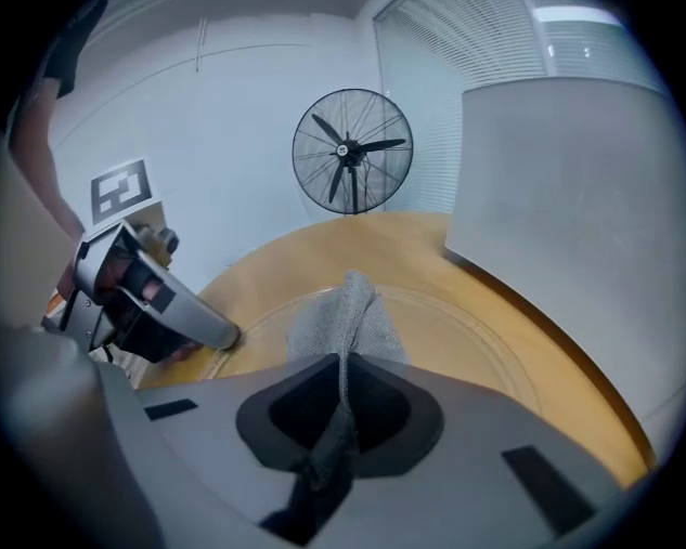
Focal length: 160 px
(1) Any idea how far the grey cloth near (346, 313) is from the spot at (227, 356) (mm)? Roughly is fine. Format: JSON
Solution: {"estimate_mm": 117}
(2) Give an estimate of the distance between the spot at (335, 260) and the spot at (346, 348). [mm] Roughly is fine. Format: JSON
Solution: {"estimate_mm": 188}
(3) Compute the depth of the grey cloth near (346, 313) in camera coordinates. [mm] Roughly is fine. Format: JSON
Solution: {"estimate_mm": 119}
